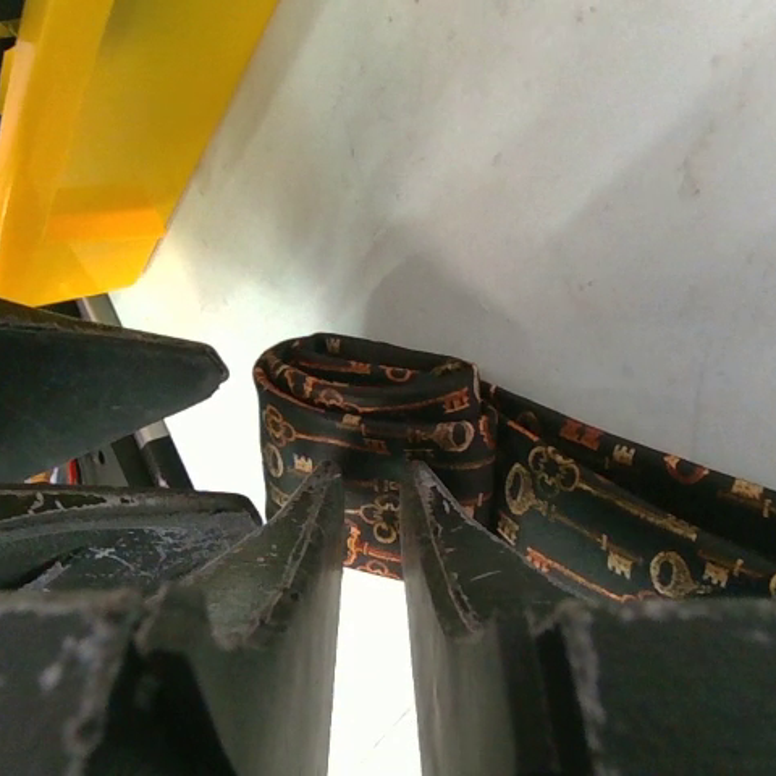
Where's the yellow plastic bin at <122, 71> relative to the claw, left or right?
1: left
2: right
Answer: 1
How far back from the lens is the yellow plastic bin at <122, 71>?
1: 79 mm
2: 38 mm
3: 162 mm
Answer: 3
